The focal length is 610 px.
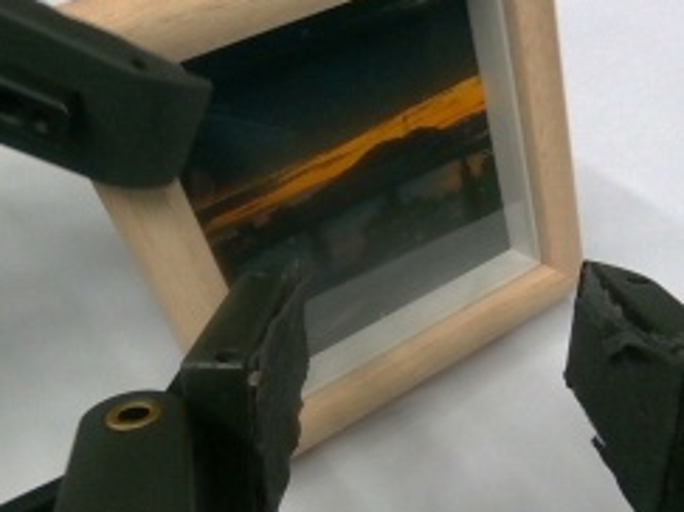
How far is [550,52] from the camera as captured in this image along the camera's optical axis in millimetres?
160

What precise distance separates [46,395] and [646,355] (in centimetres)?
19.0

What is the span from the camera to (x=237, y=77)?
0.138m

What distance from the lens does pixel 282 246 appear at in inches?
6.28

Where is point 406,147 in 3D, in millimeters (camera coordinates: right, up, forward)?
(18, 29, 166)

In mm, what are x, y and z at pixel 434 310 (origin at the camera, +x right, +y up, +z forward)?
(28, -16, 181)

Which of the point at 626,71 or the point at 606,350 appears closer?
the point at 606,350

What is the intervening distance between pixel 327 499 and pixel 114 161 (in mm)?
113

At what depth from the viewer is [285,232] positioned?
0.158 meters

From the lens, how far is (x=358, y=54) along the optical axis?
5.90 inches

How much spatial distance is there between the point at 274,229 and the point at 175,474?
9.9 cm

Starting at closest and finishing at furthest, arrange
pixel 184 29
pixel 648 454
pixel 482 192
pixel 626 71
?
1. pixel 648 454
2. pixel 184 29
3. pixel 482 192
4. pixel 626 71

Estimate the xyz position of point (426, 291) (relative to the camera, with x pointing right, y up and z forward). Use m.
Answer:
(0.026, -0.011, 0.185)

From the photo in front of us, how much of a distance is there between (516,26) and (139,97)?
0.100 meters

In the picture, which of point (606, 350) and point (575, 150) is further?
point (575, 150)

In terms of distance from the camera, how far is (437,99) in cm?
16.5

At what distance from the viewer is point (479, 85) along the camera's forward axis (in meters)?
0.169

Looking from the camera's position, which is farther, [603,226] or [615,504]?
[603,226]

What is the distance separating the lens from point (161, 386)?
20.0 centimetres

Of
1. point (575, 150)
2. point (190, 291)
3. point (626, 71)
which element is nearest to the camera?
point (190, 291)

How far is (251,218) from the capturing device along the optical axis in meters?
0.151

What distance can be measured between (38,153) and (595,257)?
18.0 cm
